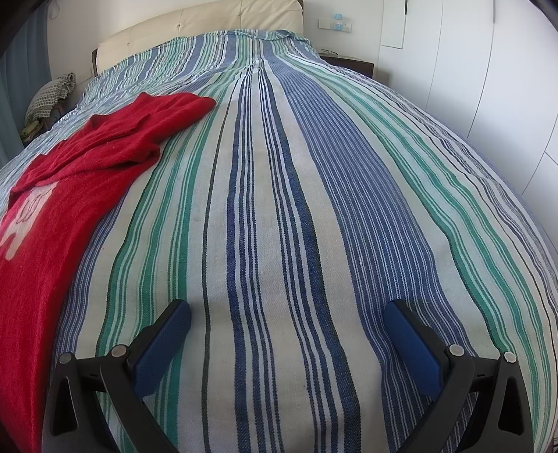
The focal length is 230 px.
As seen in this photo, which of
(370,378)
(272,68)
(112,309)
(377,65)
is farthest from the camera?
(377,65)

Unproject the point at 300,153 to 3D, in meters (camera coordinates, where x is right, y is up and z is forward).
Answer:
(0.016, 0.054, 0.162)

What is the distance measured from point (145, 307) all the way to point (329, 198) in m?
0.114

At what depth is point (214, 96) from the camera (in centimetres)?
29.0

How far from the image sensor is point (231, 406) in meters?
0.061

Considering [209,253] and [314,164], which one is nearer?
[209,253]

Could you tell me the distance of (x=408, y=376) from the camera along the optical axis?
6.4 cm

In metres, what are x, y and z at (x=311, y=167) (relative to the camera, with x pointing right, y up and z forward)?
(0.022, 0.040, 0.149)

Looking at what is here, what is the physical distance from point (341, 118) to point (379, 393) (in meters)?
0.219

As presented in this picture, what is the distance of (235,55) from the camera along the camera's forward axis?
2.912 ft

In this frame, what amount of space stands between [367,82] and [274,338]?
41.8cm

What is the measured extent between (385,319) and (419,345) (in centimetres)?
2.4

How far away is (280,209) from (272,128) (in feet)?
0.352

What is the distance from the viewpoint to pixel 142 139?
18.0cm

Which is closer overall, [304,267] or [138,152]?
[304,267]

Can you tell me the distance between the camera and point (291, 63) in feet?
1.853

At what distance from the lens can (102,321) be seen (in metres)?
0.082

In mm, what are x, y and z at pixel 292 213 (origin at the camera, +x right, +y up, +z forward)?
(7, 7, 122)

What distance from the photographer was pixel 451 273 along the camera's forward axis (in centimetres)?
8.9

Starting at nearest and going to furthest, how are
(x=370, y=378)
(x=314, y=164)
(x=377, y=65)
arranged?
(x=370, y=378) < (x=314, y=164) < (x=377, y=65)

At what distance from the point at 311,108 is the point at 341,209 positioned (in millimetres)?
152

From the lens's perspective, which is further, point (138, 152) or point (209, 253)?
point (138, 152)

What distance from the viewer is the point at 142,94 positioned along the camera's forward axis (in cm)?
28.8
